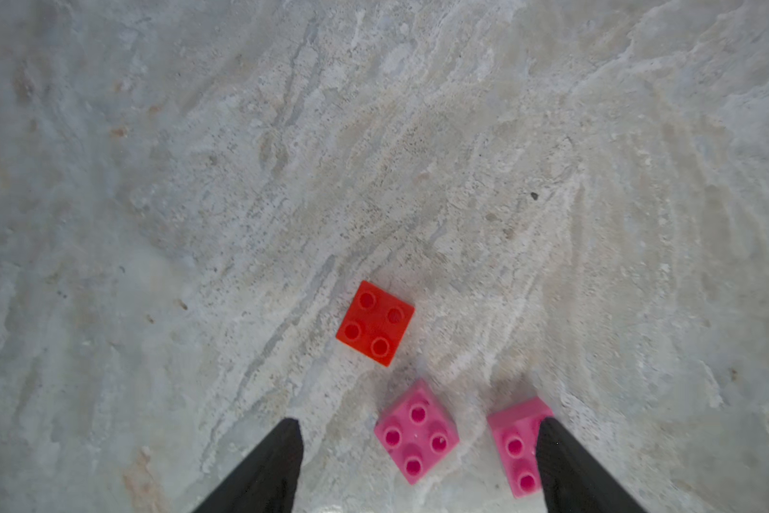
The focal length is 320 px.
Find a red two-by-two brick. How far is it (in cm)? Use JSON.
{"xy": [374, 323], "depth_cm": 16.6}
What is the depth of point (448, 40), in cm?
20.3
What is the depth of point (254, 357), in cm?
18.5
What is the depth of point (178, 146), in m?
0.200
